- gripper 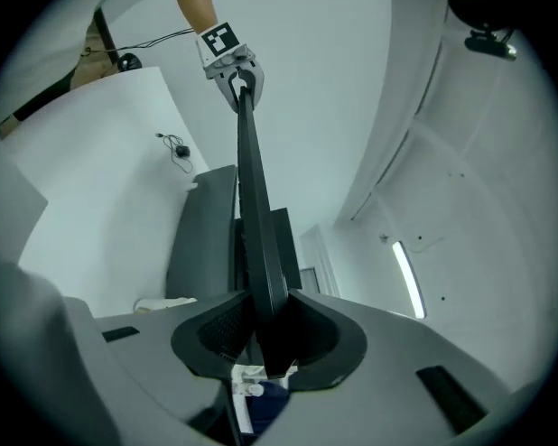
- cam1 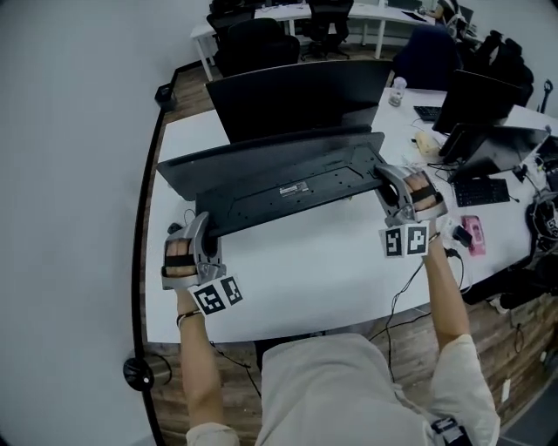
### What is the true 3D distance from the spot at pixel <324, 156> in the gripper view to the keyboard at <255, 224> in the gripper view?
194.2 cm.

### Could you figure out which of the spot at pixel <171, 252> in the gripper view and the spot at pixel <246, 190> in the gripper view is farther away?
The spot at pixel <171, 252> in the gripper view.

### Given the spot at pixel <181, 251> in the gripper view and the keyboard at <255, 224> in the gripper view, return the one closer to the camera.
The keyboard at <255, 224> in the gripper view.

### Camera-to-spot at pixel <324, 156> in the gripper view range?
170.4 cm.

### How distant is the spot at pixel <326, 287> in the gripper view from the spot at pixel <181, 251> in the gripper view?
320.5 cm.

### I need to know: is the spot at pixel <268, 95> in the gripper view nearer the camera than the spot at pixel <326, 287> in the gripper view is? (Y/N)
Y.

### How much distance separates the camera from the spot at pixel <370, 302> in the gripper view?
249.9 cm.

